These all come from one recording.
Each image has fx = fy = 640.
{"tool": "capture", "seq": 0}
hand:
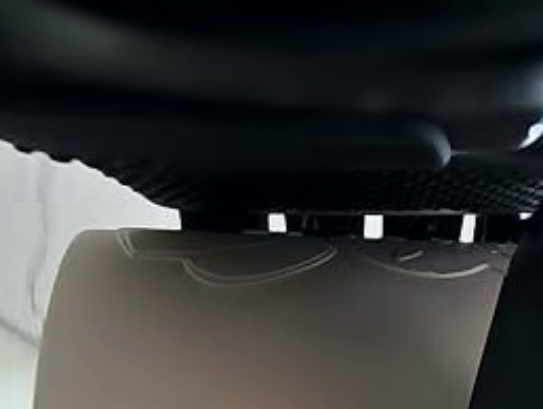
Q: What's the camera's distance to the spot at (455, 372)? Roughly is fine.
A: about 8 centimeters
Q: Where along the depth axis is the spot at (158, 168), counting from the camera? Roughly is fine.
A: about 8 centimeters
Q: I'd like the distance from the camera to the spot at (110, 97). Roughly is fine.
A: about 6 centimeters
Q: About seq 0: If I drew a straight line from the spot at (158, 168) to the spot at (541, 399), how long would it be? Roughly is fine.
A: about 5 centimeters
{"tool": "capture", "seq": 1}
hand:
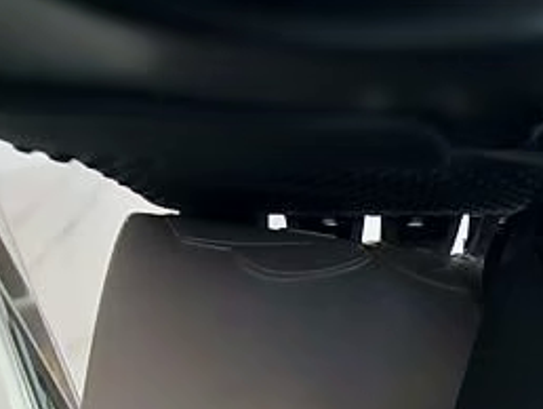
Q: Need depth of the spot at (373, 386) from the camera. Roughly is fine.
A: about 8 centimeters
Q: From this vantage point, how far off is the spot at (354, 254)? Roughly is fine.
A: about 10 centimeters
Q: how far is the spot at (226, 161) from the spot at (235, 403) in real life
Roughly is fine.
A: about 4 centimeters
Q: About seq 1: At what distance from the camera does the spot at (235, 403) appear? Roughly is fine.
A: about 9 centimeters
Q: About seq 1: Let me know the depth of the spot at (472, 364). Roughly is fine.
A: about 7 centimeters
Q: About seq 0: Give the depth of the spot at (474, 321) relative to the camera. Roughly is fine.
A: about 9 centimeters
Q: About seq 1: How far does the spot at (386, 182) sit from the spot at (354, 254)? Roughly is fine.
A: about 2 centimeters
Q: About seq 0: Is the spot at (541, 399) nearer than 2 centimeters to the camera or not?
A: no
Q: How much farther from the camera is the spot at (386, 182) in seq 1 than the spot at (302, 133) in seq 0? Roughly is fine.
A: 2 centimeters
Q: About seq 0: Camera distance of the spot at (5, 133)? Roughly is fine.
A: about 7 centimeters
